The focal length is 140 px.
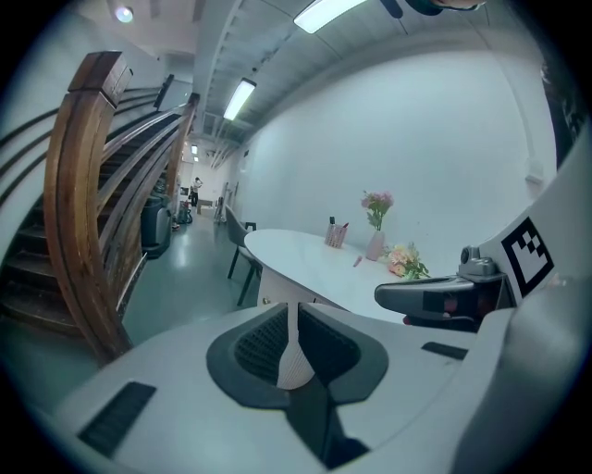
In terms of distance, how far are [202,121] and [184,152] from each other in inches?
44.11

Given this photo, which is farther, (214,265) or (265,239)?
(214,265)

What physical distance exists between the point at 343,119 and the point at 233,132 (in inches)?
130.13

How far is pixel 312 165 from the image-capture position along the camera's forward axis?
112.3cm

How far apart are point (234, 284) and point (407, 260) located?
1.445 m

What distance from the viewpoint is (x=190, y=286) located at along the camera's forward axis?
110.5cm

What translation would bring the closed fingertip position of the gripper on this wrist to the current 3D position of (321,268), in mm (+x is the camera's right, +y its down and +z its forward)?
(63, 39, 255)

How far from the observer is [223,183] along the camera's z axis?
11.808ft

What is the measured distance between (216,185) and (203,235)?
1.877 m

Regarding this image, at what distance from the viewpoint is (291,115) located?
1468 millimetres

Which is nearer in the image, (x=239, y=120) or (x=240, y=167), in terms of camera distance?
(x=239, y=120)

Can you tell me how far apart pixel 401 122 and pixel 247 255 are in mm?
1418

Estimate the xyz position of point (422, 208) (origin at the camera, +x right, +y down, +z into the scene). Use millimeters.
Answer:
(595, -121, 517)

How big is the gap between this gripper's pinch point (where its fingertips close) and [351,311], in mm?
159

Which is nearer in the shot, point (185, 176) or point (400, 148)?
point (400, 148)

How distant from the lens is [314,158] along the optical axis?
109.9 centimetres

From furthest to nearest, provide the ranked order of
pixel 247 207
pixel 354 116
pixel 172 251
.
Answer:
pixel 247 207
pixel 172 251
pixel 354 116

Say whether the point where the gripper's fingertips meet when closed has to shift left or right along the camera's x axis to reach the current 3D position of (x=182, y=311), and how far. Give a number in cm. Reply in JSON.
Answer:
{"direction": "left", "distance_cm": 86.6}

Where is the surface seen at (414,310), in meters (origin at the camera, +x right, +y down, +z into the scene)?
(0.115, 0.073, 0.100)

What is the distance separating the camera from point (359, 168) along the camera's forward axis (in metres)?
0.785

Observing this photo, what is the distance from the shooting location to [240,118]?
7.502 feet

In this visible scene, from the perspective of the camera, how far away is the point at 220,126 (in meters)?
2.556

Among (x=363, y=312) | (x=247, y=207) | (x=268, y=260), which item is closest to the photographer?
(x=363, y=312)

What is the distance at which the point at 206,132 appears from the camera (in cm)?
288.7

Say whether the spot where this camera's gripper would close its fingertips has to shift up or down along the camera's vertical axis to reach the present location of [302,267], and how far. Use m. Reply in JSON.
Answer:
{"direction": "down", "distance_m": 0.029}

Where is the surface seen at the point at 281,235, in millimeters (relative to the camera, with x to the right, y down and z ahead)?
(-60, 4, 621)

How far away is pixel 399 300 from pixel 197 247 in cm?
242.0
